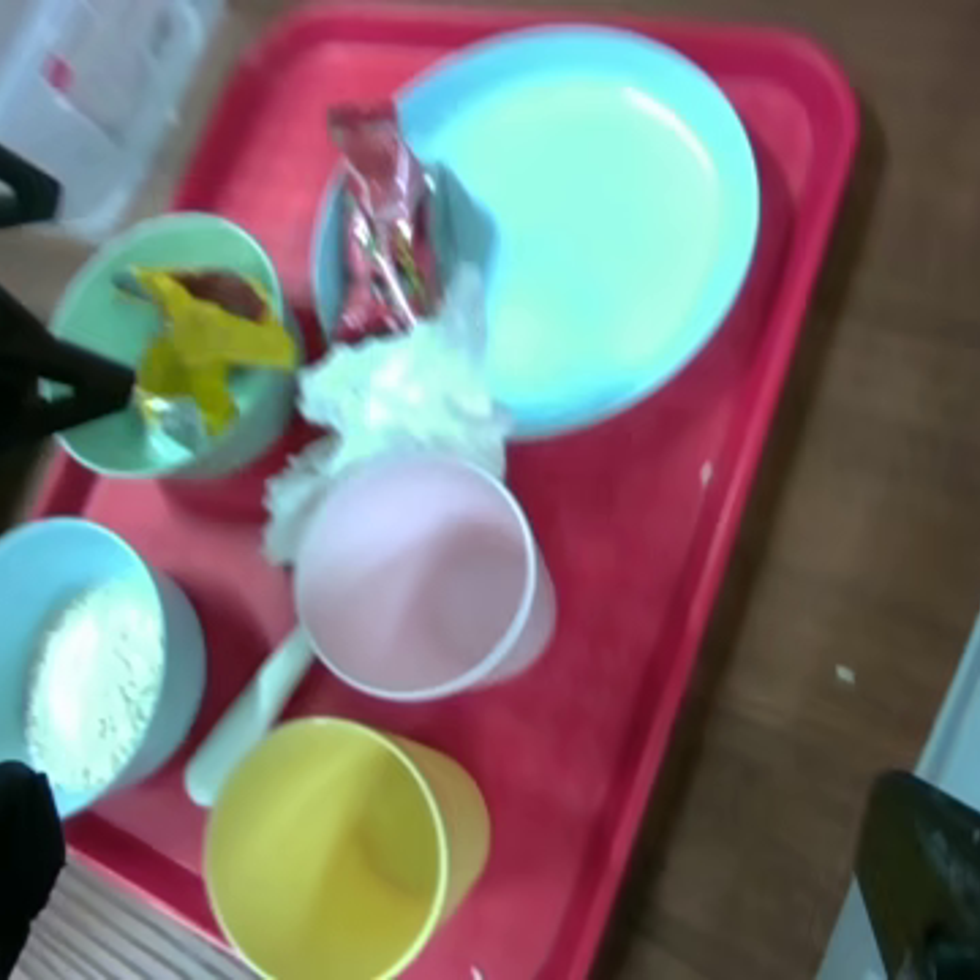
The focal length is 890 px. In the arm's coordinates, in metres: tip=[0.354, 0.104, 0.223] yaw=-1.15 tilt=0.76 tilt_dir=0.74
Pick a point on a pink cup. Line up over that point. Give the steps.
Pink cup: at (423, 589)
Spot straight below the gripper: (638, 768)
Gap right in the image ≈ -0.056 m
Gap up in the image ≈ 0.054 m
Image right, in the arm's axes = (cos(yaw), sin(yaw)) = (cos(-1.15), sin(-1.15)) = (0.408, -0.913)
Image up, in the arm's axes = (-sin(yaw), cos(yaw)) = (0.913, 0.408)
Move = gap right × image right + gap up × image up = -0.056 × (0.408, -0.913) + 0.054 × (0.913, 0.408) = (0.026, 0.073) m
New position = tip + move = (0.354, 0.104) + (0.026, 0.073) = (0.380, 0.177) m
Distance to move = √(0.026² + 0.073²) = 0.077 m
Lined up before moving (within 0.02 m)? 0.077 ≥ 0.02, so no
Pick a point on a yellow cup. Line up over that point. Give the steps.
Yellow cup: at (344, 845)
Spot straight below the gripper: (638, 768)
Gap right in the image ≈ -0.107 m
Gap up in the image ≈ -0.028 m
Image right, in the arm's axes = (cos(yaw), sin(yaw)) = (cos(-1.15), sin(-1.15)) = (0.408, -0.913)
Image up, in the arm's axes = (-sin(yaw), cos(yaw)) = (0.913, 0.408)
Move = gap right × image right + gap up × image up = -0.107 × (0.408, -0.913) + (-0.028) × (0.913, 0.408) = (-0.069, 0.086) m
New position = tip + move = (0.354, 0.104) + (-0.069, 0.086) = (0.285, 0.190) m
Distance to move = √((-0.069)² + 0.086²) = 0.110 m
Lined up before moving (within 0.02 m)? 0.110 ≥ 0.02, so no
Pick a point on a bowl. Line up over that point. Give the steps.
Bowl: at (61, 556)
Spot straight below the gripper: (638, 768)
Gap right in the image ≈ -0.239 m
Gap up in the image ≈ 0.084 m
Image right, in the arm's axes = (cos(yaw), sin(yaw)) = (cos(-1.15), sin(-1.15)) = (0.408, -0.913)
Image up, in the arm's axes = (-sin(yaw), cos(yaw)) = (0.913, 0.408)
Move = gap right × image right + gap up × image up = -0.239 × (0.408, -0.913) + 0.084 × (0.913, 0.408) = (-0.021, 0.252) m
New position = tip + move = (0.354, 0.104) + (-0.021, 0.252) = (0.333, 0.356) m
Distance to move = √((-0.021)² + 0.252²) = 0.253 m
Lined up before moving (within 0.02 m)? 0.253 ≥ 0.02, so no
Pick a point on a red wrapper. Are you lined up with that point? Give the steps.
Red wrapper: at (387, 232)
Spot straight below the gripper: (638, 768)
Gap right in the image ≈ -0.087 m
Gap up in the image ≈ 0.208 m
Image right, in the arm's axes = (cos(yaw), sin(yaw)) = (cos(-1.15), sin(-1.15)) = (0.408, -0.913)
Image up, in the arm's axes = (-sin(yaw), cos(yaw)) = (0.913, 0.408)
Move = gap right × image right + gap up × image up = -0.087 × (0.408, -0.913) + 0.208 × (0.913, 0.408) = (0.154, 0.164) m
New position = tip + move = (0.354, 0.104) + (0.154, 0.164) = (0.508, 0.268) m
Distance to move = √(0.154² + 0.164²) = 0.225 m
Lined up (within 0.02 m)? 0.225 ≥ 0.02, so no
